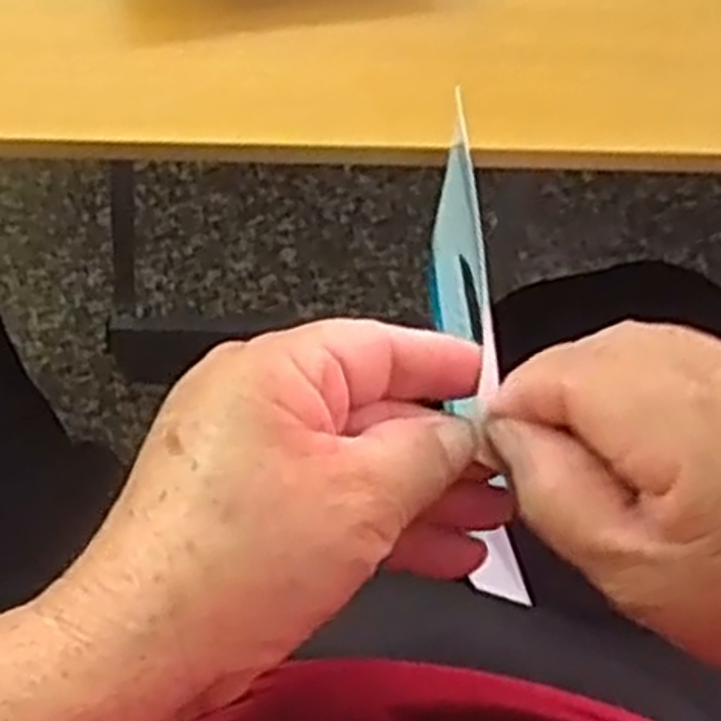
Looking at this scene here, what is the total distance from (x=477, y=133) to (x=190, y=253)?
0.613 meters

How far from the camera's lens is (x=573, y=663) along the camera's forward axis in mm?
354

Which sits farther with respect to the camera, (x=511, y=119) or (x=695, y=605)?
(x=511, y=119)

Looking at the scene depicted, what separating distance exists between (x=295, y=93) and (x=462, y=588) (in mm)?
180

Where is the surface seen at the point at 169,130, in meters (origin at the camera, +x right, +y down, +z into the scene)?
(-0.069, -0.083, 0.378)

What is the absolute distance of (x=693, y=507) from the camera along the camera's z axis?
0.759 feet

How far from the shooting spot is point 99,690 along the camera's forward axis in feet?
0.681

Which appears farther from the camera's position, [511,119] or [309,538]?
[511,119]

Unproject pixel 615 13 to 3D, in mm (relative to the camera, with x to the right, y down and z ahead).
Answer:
(94, -131, 422)

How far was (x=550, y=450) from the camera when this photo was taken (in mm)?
260

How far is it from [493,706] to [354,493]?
0.097 m

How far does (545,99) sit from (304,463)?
0.728 feet

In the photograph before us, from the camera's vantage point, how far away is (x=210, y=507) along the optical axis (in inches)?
8.62

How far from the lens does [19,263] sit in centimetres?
93.8

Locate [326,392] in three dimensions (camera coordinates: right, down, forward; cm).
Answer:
(-0.8, 0.7, 24.5)

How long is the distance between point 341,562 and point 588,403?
6.5cm

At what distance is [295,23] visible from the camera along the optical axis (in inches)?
15.31

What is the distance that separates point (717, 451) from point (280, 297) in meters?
0.753

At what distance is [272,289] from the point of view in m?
0.966

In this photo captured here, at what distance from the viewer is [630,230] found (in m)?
1.048
